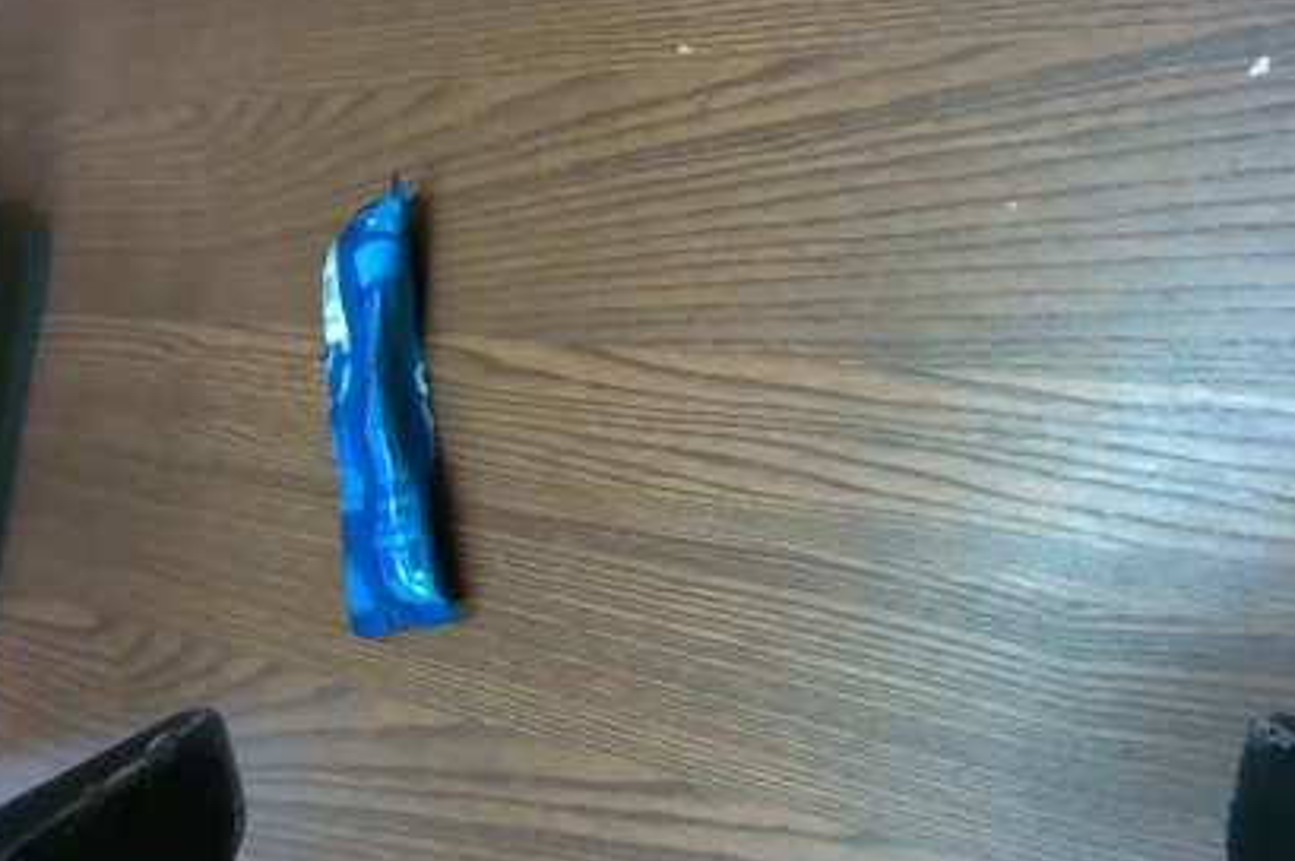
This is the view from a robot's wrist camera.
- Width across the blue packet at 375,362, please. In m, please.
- 0.041 m.
